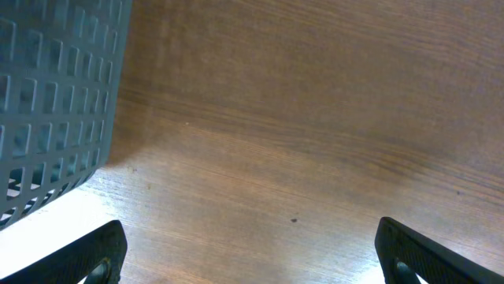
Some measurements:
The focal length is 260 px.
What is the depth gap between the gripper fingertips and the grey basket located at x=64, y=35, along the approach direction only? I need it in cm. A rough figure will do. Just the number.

17

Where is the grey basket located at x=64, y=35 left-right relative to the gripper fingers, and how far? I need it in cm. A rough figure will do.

17 to the left

